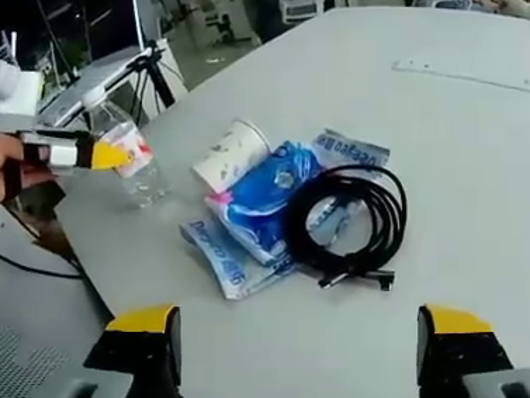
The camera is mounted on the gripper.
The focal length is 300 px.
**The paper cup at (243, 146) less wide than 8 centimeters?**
Yep

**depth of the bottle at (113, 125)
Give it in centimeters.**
It's roughly 29.6 centimeters from the lens.

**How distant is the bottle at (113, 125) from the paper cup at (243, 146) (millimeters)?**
Looks like 158 millimeters.

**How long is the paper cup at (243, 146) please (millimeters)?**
87 millimeters or so.

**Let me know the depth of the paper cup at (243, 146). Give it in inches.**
Around 12.7 inches.

